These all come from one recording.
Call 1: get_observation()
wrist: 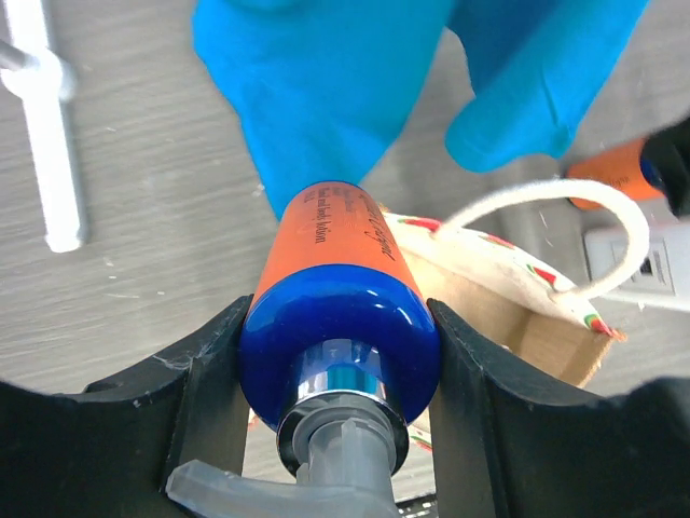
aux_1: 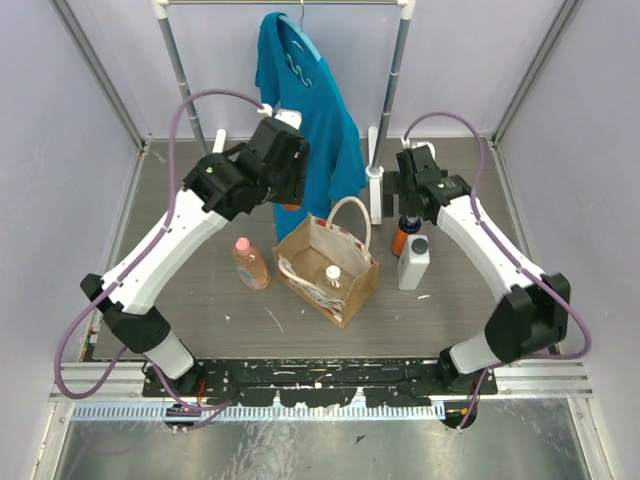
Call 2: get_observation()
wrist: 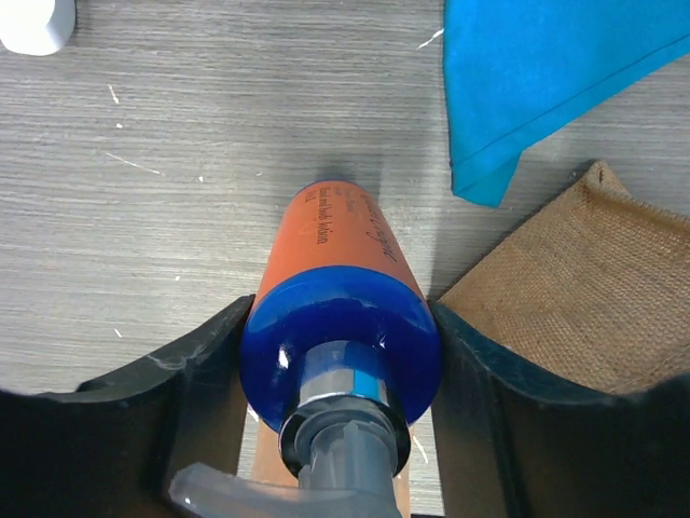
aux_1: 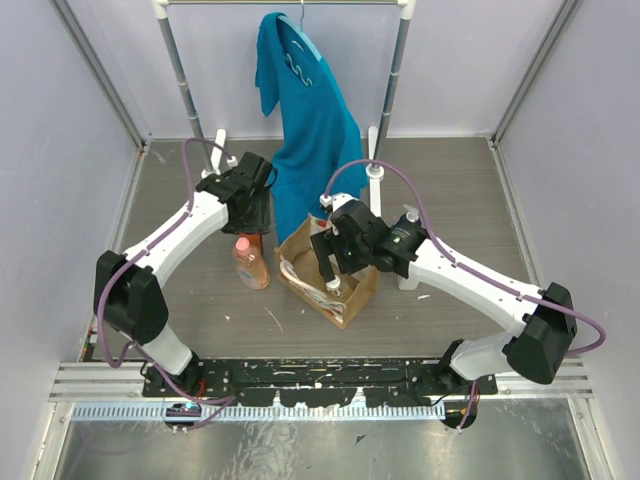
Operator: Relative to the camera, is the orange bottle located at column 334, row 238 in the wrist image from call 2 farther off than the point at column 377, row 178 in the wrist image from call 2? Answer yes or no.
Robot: No.
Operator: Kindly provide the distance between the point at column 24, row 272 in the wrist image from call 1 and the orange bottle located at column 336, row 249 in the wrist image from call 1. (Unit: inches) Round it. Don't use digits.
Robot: Nineteen inches.
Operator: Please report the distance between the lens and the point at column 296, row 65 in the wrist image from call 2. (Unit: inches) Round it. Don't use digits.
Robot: Nine inches.
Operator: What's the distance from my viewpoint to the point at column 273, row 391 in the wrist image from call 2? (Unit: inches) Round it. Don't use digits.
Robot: Five inches.
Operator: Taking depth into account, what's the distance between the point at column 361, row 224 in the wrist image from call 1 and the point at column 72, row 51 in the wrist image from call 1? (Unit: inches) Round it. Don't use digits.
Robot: Nineteen inches.
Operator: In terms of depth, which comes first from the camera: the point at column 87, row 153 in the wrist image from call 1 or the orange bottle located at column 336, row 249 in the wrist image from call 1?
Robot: The orange bottle located at column 336, row 249 in the wrist image from call 1.
